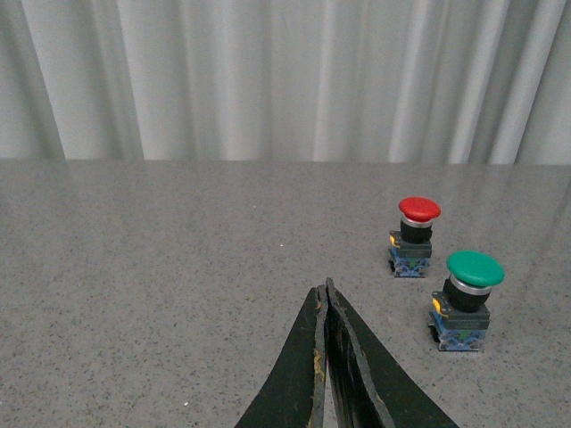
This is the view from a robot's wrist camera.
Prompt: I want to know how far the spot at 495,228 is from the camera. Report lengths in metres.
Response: Approx. 0.453 m.

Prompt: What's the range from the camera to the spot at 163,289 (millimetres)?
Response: Approx. 343 mm.

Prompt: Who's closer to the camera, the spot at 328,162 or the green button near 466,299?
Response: The green button near 466,299.

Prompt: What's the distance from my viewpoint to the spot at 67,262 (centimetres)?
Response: Approx. 38.0 cm.

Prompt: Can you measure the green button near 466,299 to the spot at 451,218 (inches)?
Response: Approx. 9.7 in.

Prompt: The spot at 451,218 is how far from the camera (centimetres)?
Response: Approx. 47.8 cm.

